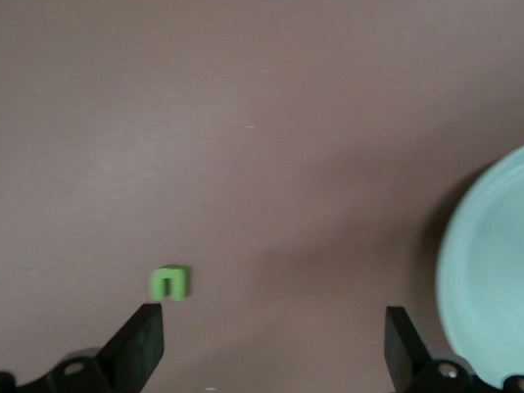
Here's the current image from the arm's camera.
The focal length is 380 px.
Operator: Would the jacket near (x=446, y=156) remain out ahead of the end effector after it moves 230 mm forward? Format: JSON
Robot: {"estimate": null}
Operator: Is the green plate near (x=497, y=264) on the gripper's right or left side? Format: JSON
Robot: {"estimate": "right"}
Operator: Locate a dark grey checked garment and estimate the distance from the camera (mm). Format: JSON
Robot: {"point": null, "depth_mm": null}
